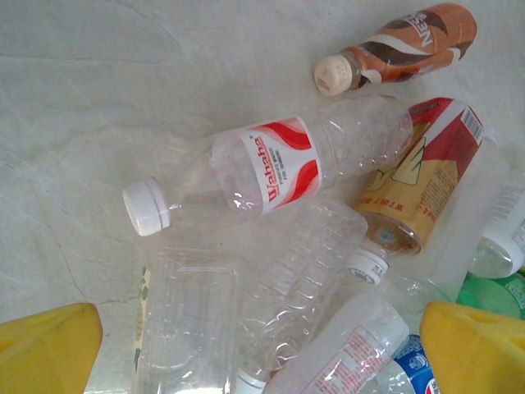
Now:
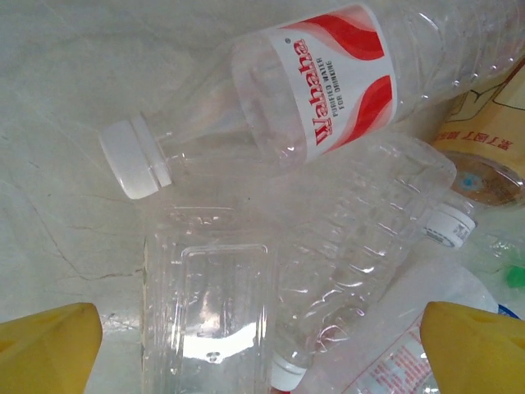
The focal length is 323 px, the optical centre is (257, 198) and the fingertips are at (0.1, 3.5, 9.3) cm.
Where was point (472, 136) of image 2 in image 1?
[379, 201]
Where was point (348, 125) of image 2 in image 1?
[290, 190]
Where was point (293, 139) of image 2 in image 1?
[254, 197]
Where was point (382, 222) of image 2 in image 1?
[318, 259]
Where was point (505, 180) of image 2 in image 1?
[403, 232]
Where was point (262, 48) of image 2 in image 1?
[234, 140]
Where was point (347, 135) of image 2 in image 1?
[290, 196]
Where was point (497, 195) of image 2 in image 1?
[401, 244]
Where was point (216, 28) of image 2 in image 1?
[202, 123]
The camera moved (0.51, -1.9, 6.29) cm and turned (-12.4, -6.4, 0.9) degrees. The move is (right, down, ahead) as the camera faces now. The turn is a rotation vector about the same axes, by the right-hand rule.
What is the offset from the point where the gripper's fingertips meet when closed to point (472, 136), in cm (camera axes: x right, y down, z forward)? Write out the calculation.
Same point in image 1: (379, 201)
Lens distortion: small
Corrected for the turn = (379, 201) rotated by (12.4, 6.4, -0.9) degrees = (425, 126)
Shift in x = 425 - 472 = -47 px
Pixels from centre = 425 - 257 = 168 px
Depth = (focal length * move right - pixels from centre * move ahead) / shift = (323 * 0.51 - 168 * 6.29) / (-47) = (164.73 - 1056.72) / (-47) = -891.99 / (-47) = 19.0 cm
Right of the camera: about 12.8 cm
Down from the camera: about -3.7 cm
Offset = (right, down, depth) - fingertips = (12.8, -3.7, 19.0) - (0.1, 3.5, 9.3) = (12.7, -7.2, 9.7) cm
If I closed now, would that point be between the fingertips? no
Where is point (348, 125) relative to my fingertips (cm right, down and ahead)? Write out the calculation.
Same point in image 1: (290, 190)
Lens distortion: small
Corrected for the turn = (290, 190) rotated by (12.4, 6.4, -0.9) degrees = (328, 117)
Shift in x = 328 - 348 = -20 px
Pixels from centre = 328 - 257 = 71 px
Depth = (focal length * move right - pixels from centre * move ahead) / shift = (323 * 0.51 - 71 * 6.29) / (-20) = (164.73 - 446.59) / (-20) = -281.86 / (-20) = 14.1 cm
Right of the camera = (x - centre x) * depth / focal length = (348 - 257) * 14.1 / 323 = 4.0 cm
Down from the camera = (y - centre y) * depth / focal length = (125 - 198) * 14.1 / 323 = -3.2 cm
Offset = (right, down, depth) - fingertips = (4.0, -3.2, 14.1) - (0.1, 3.5, 9.3) = (3.9, -6.7, 4.8) cm
If I closed now, would that point be between the fingertips? no
